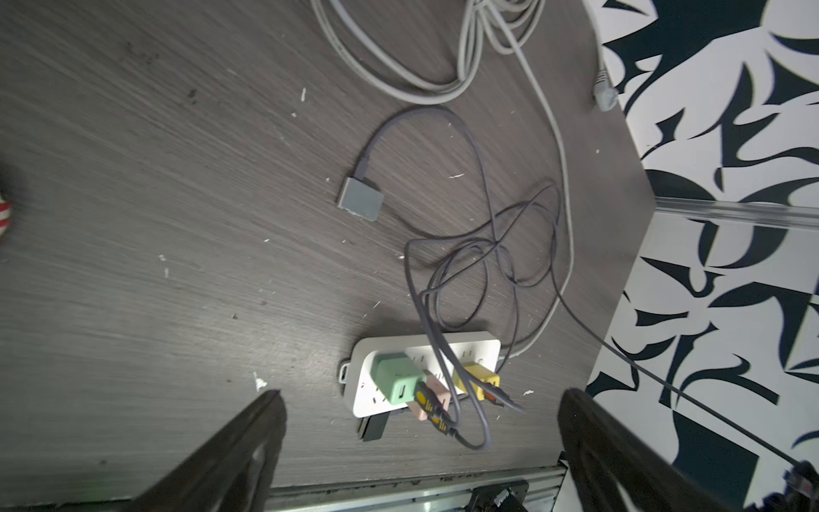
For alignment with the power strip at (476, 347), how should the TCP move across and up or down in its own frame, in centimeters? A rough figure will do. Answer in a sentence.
The sideways and vertical offset from the gripper's axis to the power strip at (476, 347) is 8 centimeters right and 21 centimeters down.
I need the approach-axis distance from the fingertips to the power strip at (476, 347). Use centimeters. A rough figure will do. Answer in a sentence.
The axial distance from the jaws to the power strip at (476, 347) is 23 centimeters.
